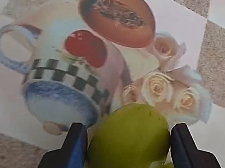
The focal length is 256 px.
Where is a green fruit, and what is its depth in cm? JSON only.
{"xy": [127, 154], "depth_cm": 10.6}
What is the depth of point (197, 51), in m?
0.181
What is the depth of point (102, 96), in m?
0.147
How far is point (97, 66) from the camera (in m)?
0.150
